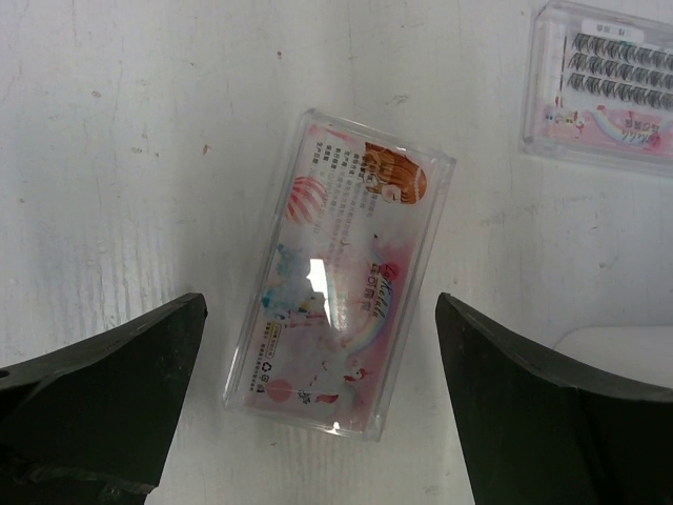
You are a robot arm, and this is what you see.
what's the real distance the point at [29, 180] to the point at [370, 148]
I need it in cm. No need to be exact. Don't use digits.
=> thirteen centimetres
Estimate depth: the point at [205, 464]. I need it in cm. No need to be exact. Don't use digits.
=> sixteen centimetres
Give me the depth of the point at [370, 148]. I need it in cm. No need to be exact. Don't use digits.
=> sixteen centimetres
